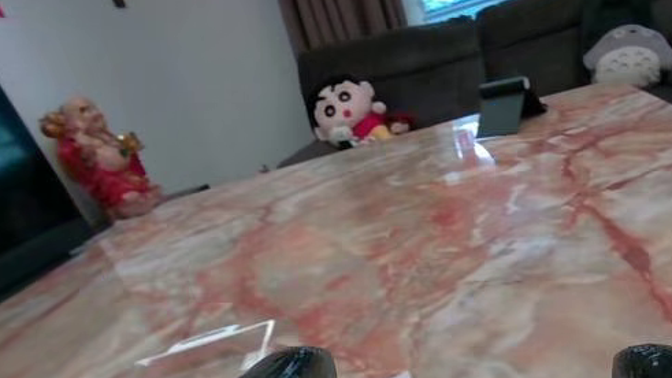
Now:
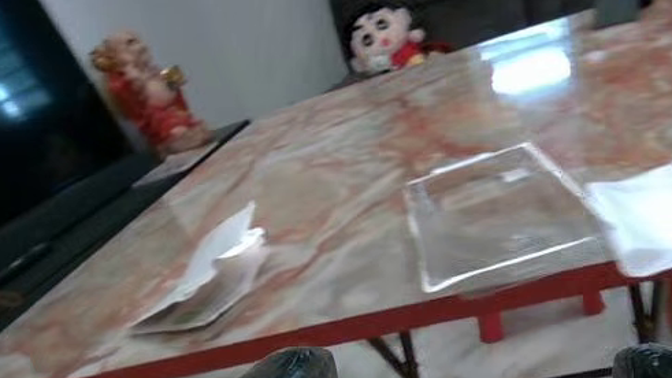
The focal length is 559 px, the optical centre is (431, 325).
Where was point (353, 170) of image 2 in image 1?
[150, 310]
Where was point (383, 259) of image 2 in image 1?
out of view
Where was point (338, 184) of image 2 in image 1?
[120, 330]
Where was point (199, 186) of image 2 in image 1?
[32, 300]
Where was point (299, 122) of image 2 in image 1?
[175, 222]
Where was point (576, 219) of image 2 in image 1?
out of view
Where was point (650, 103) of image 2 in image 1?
[446, 264]
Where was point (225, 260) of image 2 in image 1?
out of view
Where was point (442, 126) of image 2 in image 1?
[266, 258]
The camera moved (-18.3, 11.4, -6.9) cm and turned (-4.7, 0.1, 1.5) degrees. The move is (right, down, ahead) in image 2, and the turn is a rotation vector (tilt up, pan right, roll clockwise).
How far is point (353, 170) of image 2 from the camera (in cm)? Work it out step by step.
Same point in image 1: (150, 310)
Lens distortion: small
Without the rotation = (150, 310) rotated by (4.7, -0.1, -1.5) degrees = (146, 271)
Parallax in x = 146 − 353 = -207 px
Pixels from centre = 146 − 431 = -285 px
Depth = (focal length × move right − pixels from centre × move ahead) / parallax = (559 × (-18.3) − (-285) × (-6.9)) / (-207) = (-10229.7 − 1966.5) / (-207) = -12196.2 / (-207) = 58.9 cm
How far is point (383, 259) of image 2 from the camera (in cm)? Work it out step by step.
Same point in image 1: out of view, so can't triangulate
Depth ≈ 38.9 cm
